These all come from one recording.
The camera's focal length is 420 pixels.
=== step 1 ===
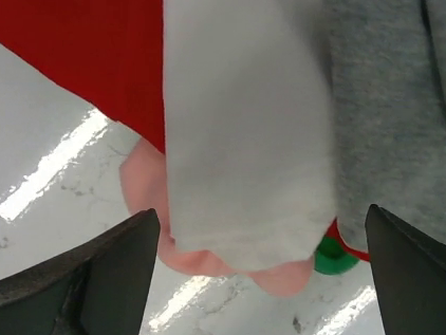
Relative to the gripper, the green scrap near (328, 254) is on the right.
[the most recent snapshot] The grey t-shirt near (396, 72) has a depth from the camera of 169 mm.
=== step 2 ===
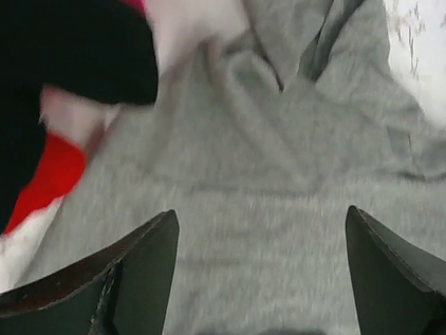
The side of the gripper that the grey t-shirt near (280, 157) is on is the right.
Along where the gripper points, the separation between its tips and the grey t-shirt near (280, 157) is 117 mm.
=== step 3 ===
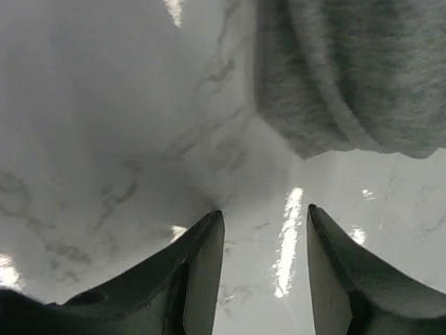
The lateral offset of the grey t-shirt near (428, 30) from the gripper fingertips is 43 mm to the right.
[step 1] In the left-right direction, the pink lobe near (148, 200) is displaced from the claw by 55 mm to the left.
